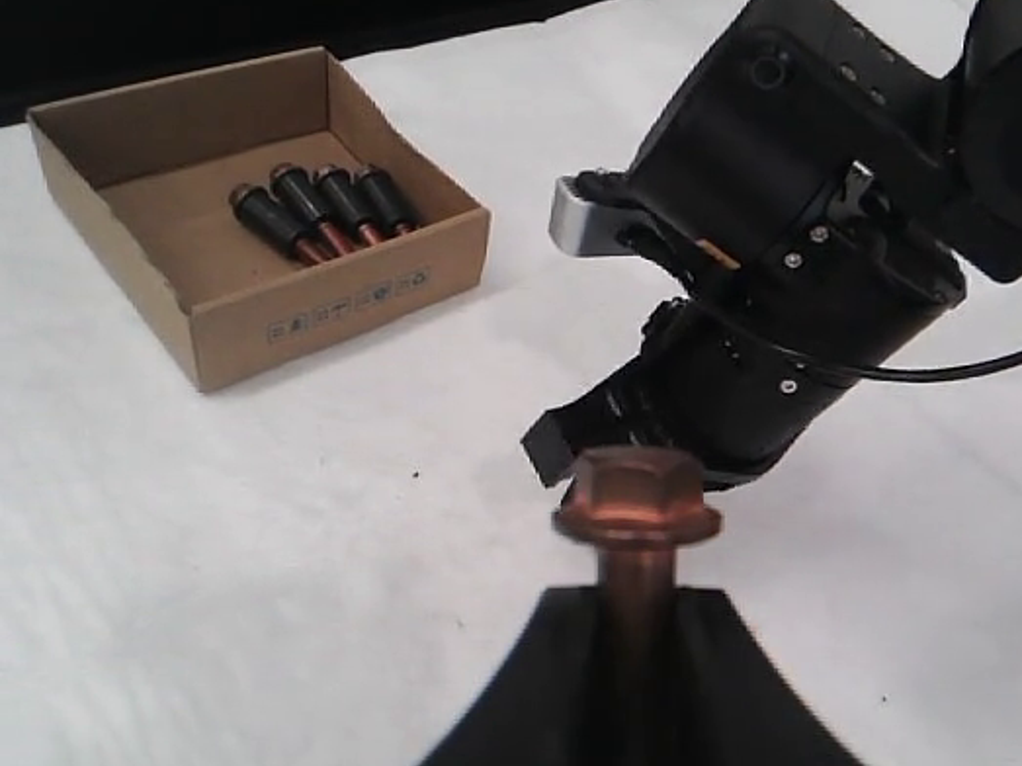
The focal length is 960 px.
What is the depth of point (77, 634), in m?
0.361
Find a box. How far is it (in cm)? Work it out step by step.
Location: (141, 161)
Edge pixels: (100, 258), (407, 140)
Size in pixels = √((407 - 100)² + (258 - 140)²) = 329 px
Actual size ≈ 15.4 cm
Distance = focal length · actual size / size in pixels = 960 · 15.4 / 329 = 44.9 cm
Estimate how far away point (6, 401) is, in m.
0.420
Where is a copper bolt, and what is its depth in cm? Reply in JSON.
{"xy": [636, 507], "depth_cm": 10.6}
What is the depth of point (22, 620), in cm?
36.1
